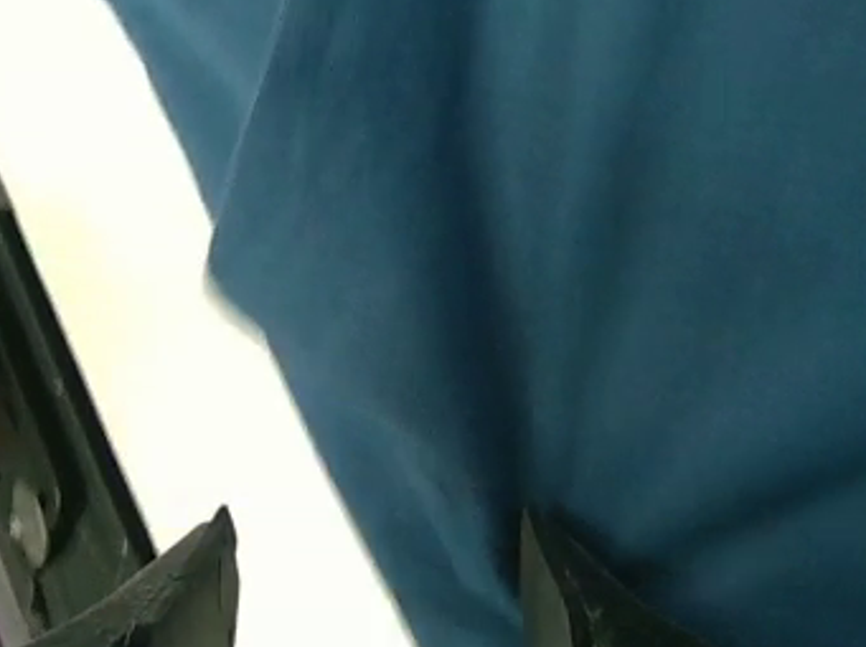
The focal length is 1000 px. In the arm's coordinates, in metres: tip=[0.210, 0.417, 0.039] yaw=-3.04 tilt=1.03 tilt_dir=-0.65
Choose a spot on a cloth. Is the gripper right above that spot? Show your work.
Cloth: pixel (742, 153)
Going straight down, the gripper lands at: (450, 521)
Error right in the picture ≈ 0.048 m
Error up in the picture ≈ 0.055 m
Picture right, in the arm's axes = (cos(yaw), sin(yaw)) = (cos(-3.04), sin(-3.04)) = (-0.995, -0.101)
Picture up, in the arm's axes = (-sin(yaw), cos(yaw)) = (0.101, -0.995)
Move = error right * picture right + error up * picture up = 0.048 * (-0.995, -0.101) + 0.055 * (0.101, -0.995) = (-0.042, -0.060) m
Target = tip + move = (0.210, 0.417) + (-0.042, -0.060) = (0.168, 0.357) m
Distance to move = sqrt((-0.042)^2 + (-0.060)^2) = 0.073 m
Lined up (within 0.02 m)? 0.073 >= 0.02, so no
